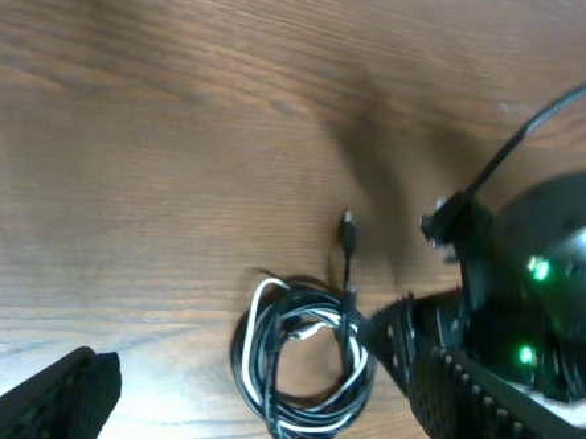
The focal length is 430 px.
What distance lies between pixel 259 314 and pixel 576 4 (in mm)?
640

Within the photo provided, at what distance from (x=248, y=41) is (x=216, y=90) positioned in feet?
0.189

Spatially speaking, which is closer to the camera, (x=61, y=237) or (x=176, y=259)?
(x=61, y=237)

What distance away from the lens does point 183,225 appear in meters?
0.338

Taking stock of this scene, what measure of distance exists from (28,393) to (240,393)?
0.991ft

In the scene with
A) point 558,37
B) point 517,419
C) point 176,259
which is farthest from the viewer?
point 558,37

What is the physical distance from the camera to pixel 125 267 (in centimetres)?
31.4

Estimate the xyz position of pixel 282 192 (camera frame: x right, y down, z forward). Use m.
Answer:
(-0.010, -0.024, 0.383)

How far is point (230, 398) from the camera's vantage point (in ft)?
1.133

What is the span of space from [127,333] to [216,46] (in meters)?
0.245

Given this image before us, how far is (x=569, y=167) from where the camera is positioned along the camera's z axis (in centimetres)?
59.2

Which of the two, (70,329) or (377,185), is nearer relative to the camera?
(70,329)

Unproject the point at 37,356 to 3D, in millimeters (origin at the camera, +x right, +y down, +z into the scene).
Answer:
(-175, 94, 282)

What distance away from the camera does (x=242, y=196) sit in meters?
0.365

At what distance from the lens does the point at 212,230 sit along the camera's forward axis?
34.9 cm

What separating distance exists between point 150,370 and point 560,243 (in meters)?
0.277

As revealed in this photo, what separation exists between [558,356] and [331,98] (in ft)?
0.931

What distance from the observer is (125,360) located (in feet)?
1.015

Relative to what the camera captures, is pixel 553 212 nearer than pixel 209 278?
Yes

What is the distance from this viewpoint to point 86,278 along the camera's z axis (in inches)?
11.86

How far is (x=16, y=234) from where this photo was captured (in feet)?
0.927

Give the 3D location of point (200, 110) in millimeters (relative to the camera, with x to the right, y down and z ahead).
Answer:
(-77, -91, 353)

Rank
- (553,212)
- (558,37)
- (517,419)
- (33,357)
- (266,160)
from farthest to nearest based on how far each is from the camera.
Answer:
1. (558,37)
2. (266,160)
3. (33,357)
4. (553,212)
5. (517,419)
